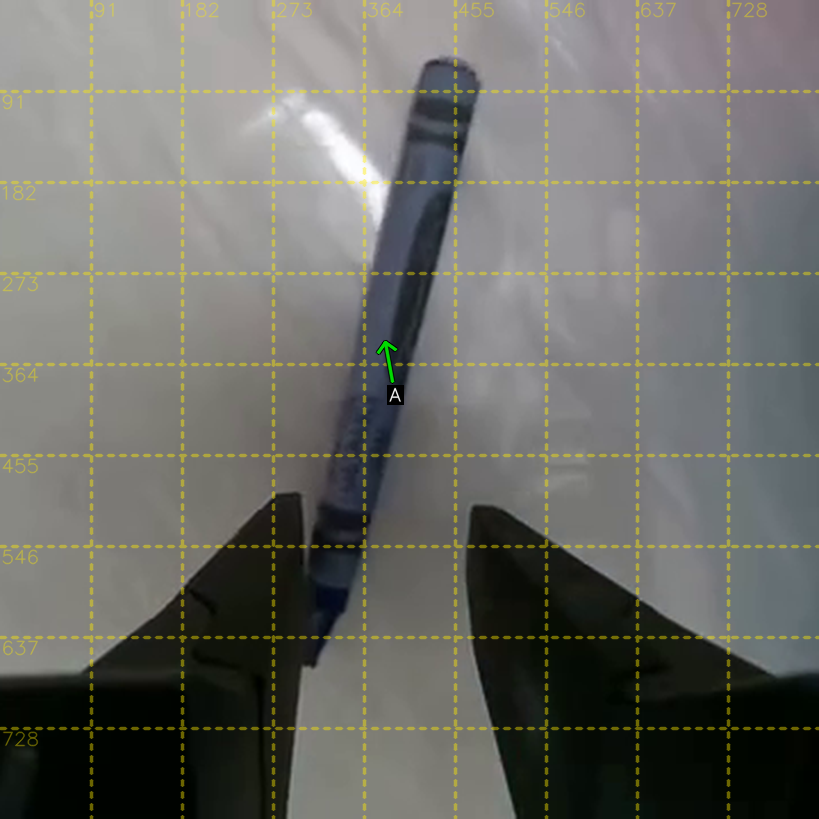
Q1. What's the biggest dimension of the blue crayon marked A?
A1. 9.0 cm

